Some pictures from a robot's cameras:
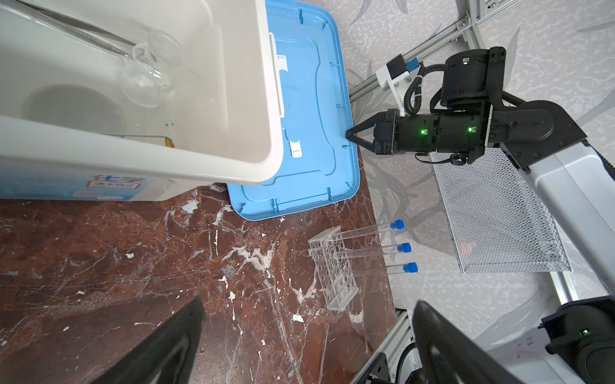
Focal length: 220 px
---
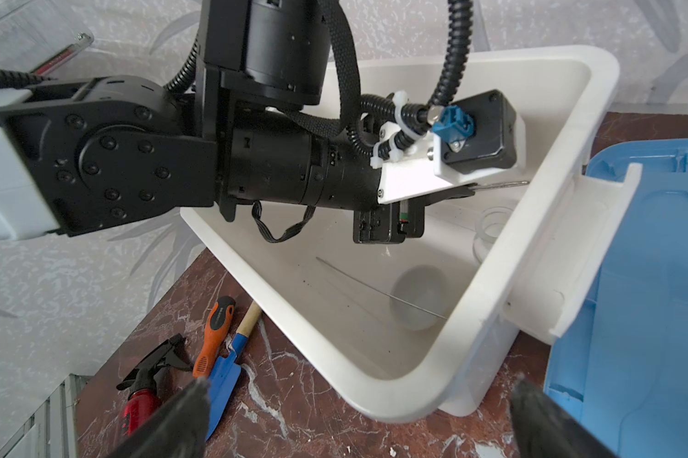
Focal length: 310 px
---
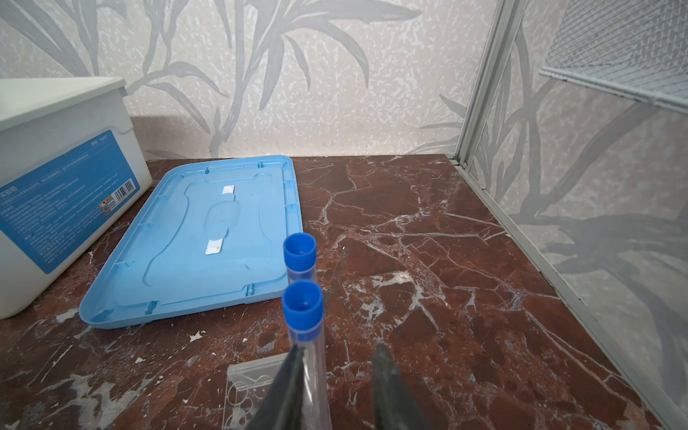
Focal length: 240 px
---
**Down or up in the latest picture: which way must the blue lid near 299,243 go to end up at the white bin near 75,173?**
Up.

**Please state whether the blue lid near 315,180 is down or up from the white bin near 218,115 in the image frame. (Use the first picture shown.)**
Down.

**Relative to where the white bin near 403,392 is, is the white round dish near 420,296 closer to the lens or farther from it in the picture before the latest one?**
Farther.

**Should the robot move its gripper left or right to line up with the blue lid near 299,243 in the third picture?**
Left.

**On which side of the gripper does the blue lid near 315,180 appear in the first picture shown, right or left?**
Right.

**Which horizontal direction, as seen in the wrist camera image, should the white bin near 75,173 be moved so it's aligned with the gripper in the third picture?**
Right.

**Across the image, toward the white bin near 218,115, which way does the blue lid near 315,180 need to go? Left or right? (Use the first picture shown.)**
Left.

